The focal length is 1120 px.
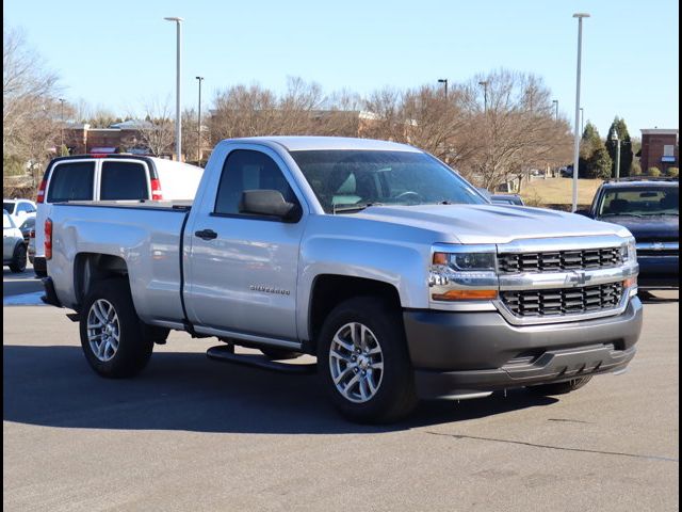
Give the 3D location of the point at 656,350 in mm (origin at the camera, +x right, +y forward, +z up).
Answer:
(3184, 11281, -951)

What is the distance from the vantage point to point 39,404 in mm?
8727

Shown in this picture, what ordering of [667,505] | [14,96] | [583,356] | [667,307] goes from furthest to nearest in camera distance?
[14,96]
[667,307]
[583,356]
[667,505]

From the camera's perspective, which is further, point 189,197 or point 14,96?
point 14,96

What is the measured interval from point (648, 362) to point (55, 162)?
11049 millimetres

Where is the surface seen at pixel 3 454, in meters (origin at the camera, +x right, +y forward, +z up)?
(-2.13, 7.07, -1.26)

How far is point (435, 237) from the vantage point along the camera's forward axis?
24.3ft

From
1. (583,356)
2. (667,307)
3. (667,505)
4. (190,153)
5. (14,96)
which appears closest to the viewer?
(667,505)

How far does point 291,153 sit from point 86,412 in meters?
2.53

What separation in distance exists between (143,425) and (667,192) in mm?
12408

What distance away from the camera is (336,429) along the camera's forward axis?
772cm

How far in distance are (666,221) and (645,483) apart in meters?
11.6

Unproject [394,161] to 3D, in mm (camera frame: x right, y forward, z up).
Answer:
(438, 9102, 767)

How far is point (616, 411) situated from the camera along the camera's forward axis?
322 inches

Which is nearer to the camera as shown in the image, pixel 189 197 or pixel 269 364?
pixel 269 364

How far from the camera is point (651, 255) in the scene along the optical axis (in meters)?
16.6

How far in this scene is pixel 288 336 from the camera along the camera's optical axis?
8414mm

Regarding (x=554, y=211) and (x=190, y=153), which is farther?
(x=190, y=153)

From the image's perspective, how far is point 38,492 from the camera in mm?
6180

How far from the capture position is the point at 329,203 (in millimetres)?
8375

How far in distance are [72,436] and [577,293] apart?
3.58 meters

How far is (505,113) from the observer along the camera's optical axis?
60.3 meters

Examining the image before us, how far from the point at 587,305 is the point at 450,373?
1.19m
